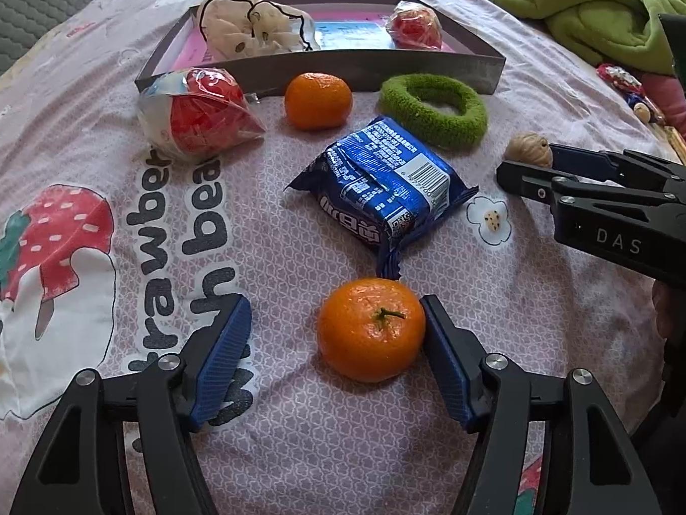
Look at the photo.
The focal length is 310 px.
<question>I'm curious how wide the mandarin is. [cm] Roughly is fine. Write numbers in words.</question>
<answer>four centimetres</answer>
<question>Estimate depth: the mandarin. [cm] Roughly is fine. Write numbers in words.</question>
<answer>nine centimetres</answer>
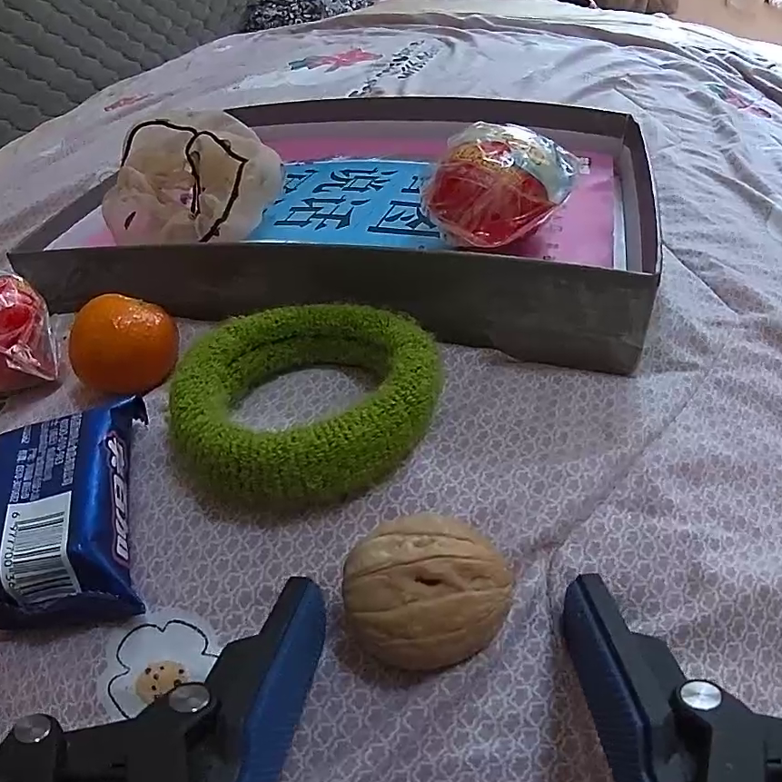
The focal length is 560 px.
<question>I'm curious how wide the walnut is. [cm] Roughly is fine. Write numbers in words.</question>
<answer>three centimetres</answer>
<question>Estimate depth: the wrapped ball. [cm] Roughly is fine. Write numbers in words.</question>
<answer>nineteen centimetres</answer>
